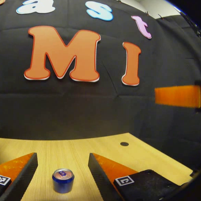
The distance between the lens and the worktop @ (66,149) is 524 mm.
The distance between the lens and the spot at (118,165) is 104 mm.
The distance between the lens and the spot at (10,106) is 434 mm.
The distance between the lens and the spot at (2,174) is 46 mm.
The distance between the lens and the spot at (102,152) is 539 mm.
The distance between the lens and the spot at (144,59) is 676 mm.
